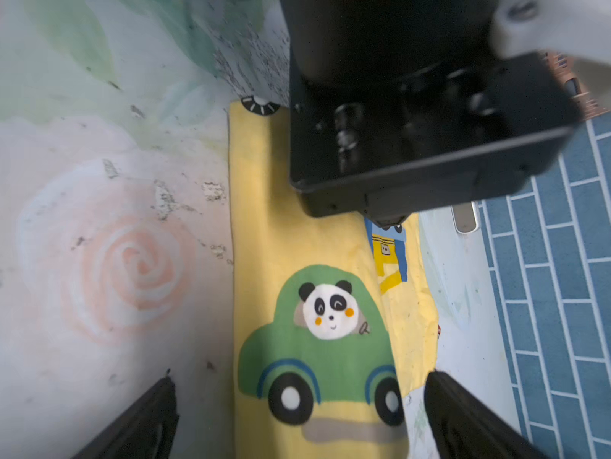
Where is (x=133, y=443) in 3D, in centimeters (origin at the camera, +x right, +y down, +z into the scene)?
(-4.7, 5.4, 6.6)

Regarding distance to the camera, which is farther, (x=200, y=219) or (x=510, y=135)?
(x=200, y=219)

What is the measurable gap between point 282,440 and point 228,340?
47mm

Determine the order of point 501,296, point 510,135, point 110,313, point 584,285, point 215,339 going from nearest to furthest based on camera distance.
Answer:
point 510,135 < point 110,313 < point 215,339 < point 584,285 < point 501,296

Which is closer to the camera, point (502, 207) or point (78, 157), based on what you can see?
point (78, 157)

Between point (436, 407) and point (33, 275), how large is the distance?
0.456 feet

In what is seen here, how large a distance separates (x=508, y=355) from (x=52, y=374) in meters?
0.682

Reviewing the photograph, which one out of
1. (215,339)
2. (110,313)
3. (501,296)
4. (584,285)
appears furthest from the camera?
(501,296)

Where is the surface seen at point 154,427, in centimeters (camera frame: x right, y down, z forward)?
(-4.7, 5.7, 7.6)

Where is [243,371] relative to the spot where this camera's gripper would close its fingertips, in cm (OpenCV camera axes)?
(-2.2, 0.0, 0.8)

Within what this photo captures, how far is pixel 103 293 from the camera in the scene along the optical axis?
90mm

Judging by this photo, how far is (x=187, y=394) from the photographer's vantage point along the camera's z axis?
103mm

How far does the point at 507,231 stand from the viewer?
538mm

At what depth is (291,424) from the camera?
0.293 feet

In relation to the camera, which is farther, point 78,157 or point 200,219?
point 200,219

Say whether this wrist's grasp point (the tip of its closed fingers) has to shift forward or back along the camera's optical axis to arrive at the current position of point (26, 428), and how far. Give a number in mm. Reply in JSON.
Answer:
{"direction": "back", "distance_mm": 23}

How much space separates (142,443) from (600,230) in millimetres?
665

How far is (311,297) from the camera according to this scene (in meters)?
0.104

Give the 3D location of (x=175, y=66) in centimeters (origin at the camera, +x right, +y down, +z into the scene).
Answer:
(-6.5, -7.5, 12.6)

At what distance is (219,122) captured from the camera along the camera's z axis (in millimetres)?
138

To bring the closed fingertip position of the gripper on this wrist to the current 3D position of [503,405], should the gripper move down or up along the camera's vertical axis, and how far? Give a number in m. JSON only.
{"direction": "down", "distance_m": 0.229}

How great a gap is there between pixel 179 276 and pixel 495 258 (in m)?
0.627

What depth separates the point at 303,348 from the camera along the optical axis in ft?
0.319

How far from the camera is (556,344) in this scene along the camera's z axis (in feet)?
1.566

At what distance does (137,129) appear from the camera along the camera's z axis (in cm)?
10.9

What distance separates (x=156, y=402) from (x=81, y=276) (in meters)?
0.048

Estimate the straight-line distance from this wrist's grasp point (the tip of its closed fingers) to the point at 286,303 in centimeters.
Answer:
2.7
